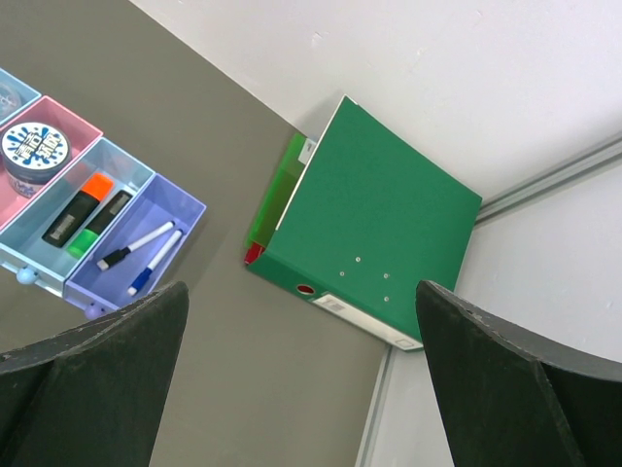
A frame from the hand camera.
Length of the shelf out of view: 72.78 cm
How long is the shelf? 72.78 cm
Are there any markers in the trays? Yes, there are markers in the trays.
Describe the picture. Between two dark gripper fingers, a green binder lies against a white wall, with pastel trays holding markers, highlighters and a round container to the left.
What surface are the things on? They are on a plain grey-brown surface beside white walls.
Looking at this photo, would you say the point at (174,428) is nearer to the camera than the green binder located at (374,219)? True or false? true
